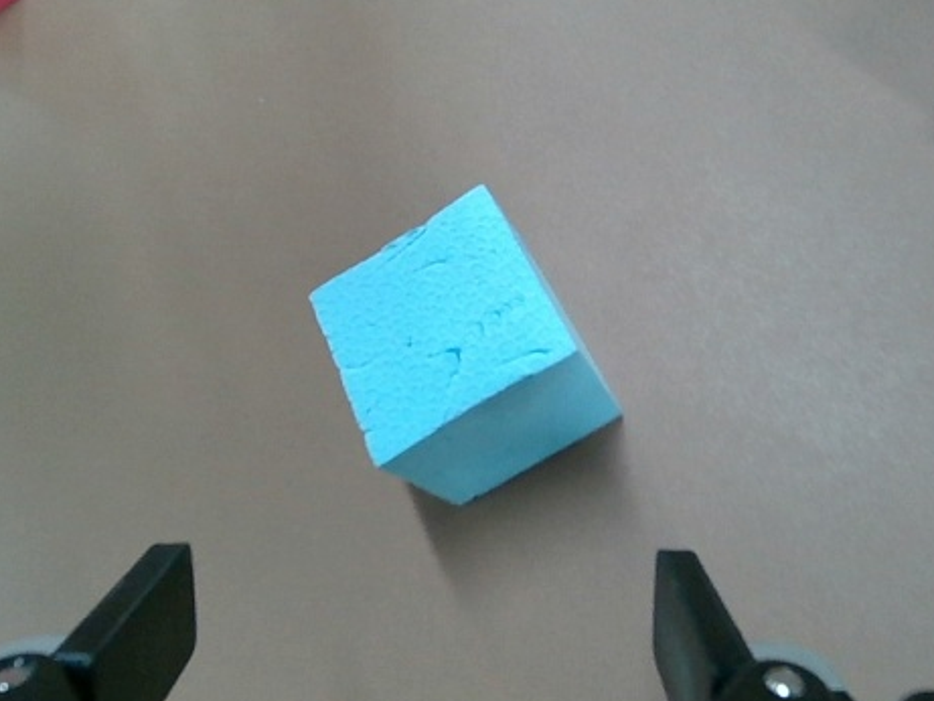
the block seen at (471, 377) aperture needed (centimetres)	6.1
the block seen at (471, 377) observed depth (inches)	7.9
